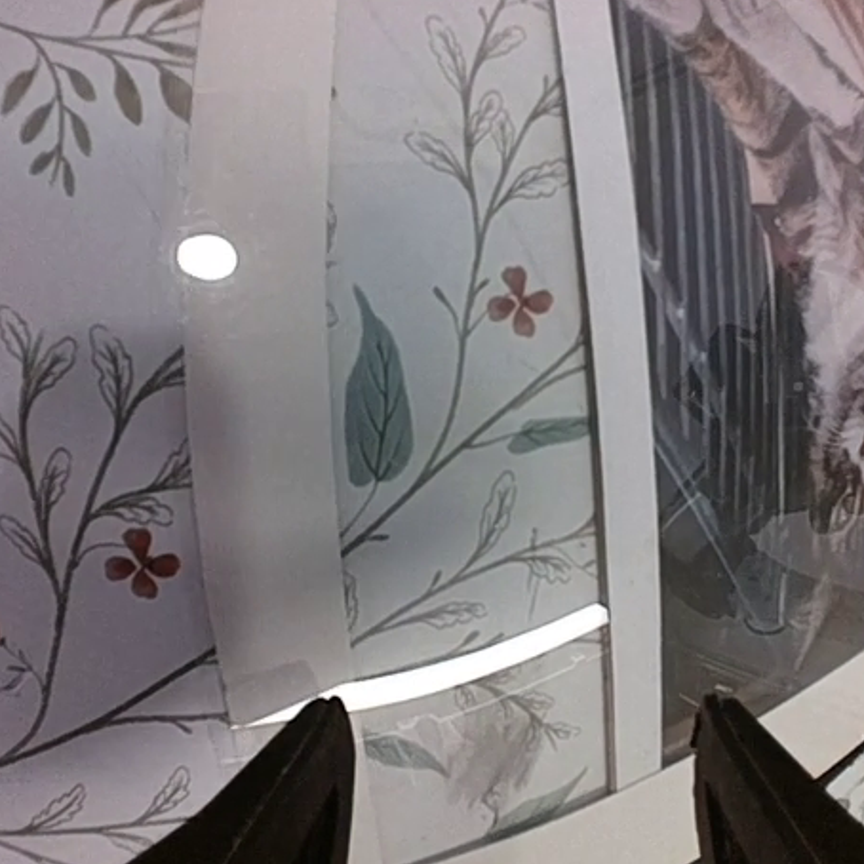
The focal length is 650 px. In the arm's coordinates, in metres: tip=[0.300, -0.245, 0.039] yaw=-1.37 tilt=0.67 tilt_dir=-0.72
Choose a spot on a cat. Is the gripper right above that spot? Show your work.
Cat: at (804, 103)
Where the gripper would land: (430, 653)
Gap right in the image ≈ 0.125 m
Gap up in the image ≈ 0.141 m
Image right, in the arm's axes = (cos(yaw), sin(yaw)) = (cos(-1.37), sin(-1.37)) = (0.199, -0.980)
Image up, in the arm's axes = (-sin(yaw), cos(yaw)) = (0.980, 0.199)
Move = gap right × image right + gap up × image up = 0.125 × (0.199, -0.980) + 0.141 × (0.980, 0.199) = (0.163, -0.094) m
Target = tip + move = (0.300, -0.245) + (0.163, -0.094) = (0.463, -0.339) m
Distance to move = √(0.163² + (-0.094)²) = 0.188 m
Lined up (within 0.02 m)? 0.188 ≥ 0.02, so no
